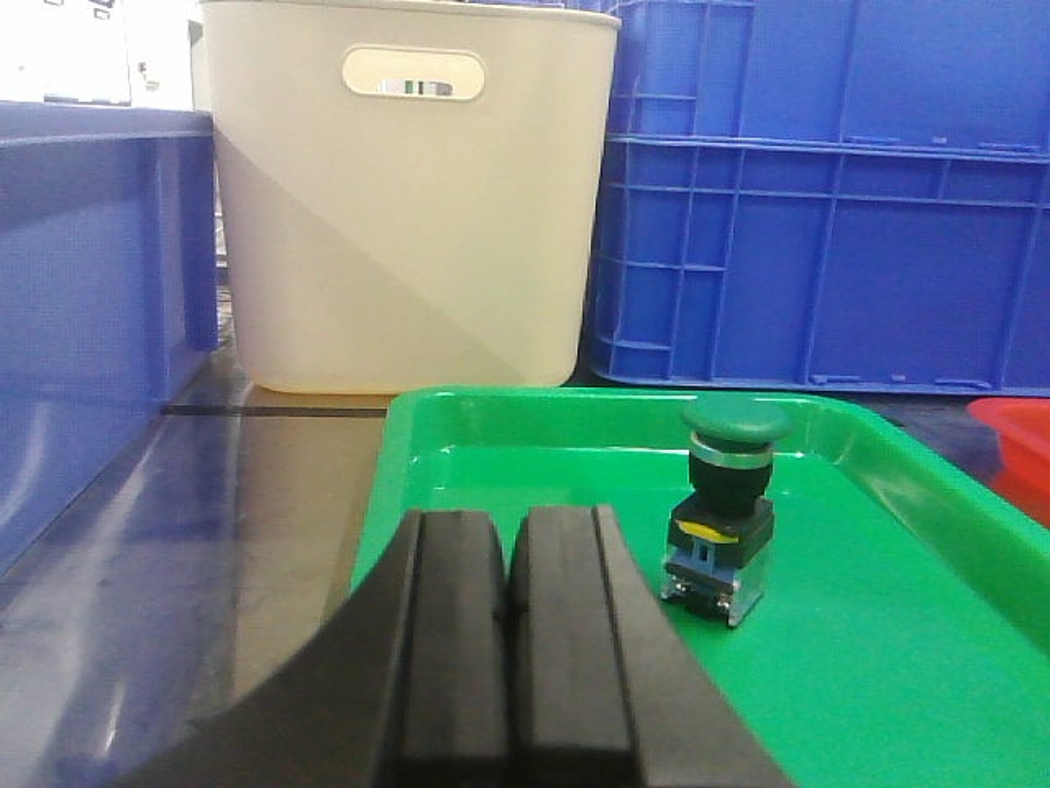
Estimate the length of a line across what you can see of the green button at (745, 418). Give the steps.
True size ≈ 3.6 cm
Edge pixels: (685, 410), (790, 425)
Size in pixels = √((790 − 685)² + (425 − 410)²) = 106 px
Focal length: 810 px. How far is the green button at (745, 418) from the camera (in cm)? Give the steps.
Distance from the camera = focal length × true size ÷ size in pixels = 810 × 3.6 ÷ 106 = 27.5 cm
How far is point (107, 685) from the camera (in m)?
0.251
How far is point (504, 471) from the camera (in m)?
0.417
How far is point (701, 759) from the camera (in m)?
0.065
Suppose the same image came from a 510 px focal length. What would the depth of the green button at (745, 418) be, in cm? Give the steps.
Distance from the camera = focal length × true size ÷ size in pixels = 510 × 3.6 ÷ 106 = 17.3 cm
